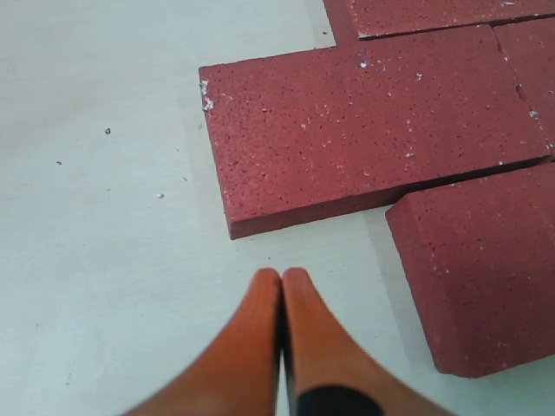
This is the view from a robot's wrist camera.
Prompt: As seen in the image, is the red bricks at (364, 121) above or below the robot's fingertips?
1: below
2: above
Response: 2

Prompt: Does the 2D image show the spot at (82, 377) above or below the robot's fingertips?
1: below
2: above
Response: 1

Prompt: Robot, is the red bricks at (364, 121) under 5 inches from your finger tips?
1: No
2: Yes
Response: 1

